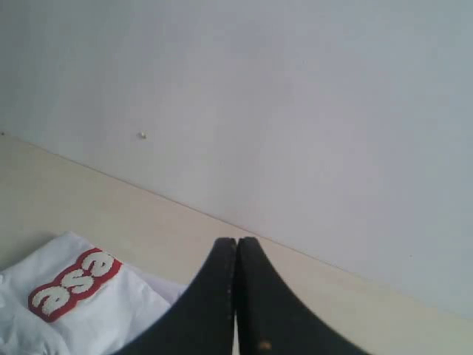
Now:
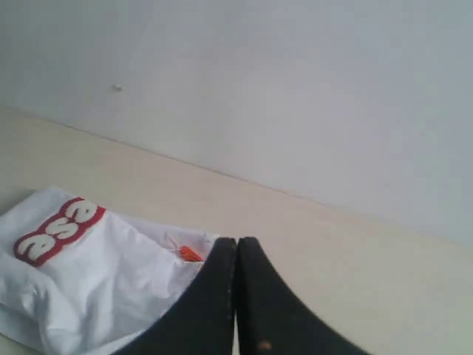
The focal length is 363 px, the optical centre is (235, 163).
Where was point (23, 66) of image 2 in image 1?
[55, 110]
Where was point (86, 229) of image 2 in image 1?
[101, 284]
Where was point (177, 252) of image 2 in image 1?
hidden
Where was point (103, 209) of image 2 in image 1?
[120, 263]
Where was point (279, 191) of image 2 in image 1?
[296, 252]
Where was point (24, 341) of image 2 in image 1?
out of view
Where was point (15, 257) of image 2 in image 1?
[29, 309]
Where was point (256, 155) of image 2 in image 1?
[274, 213]
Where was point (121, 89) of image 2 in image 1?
[145, 137]
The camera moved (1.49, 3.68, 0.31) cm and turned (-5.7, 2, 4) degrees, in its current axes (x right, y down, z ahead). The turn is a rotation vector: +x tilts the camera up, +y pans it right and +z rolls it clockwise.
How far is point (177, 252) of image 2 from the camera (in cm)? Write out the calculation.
In image 1: hidden, so can't triangulate
Depth by eye ≈ 53.6 cm
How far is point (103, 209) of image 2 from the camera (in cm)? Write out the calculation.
In image 1: (120, 263)
Lens distortion: small
Without the rotation = (120, 263) rotated by (5.7, -2, -4) degrees = (115, 234)
Disparity in y = 234 − 209 = 25 px
Pixels from centre = 234 − 163 = 71 px
Depth = (focal length × move down − pixels from centre × move ahead) / disparity = (363 × 3.68 − 71 × 0.31) / 25 = (1335.84 − 22.01) / 25 = 1313.83 / 25 = 52.6 cm
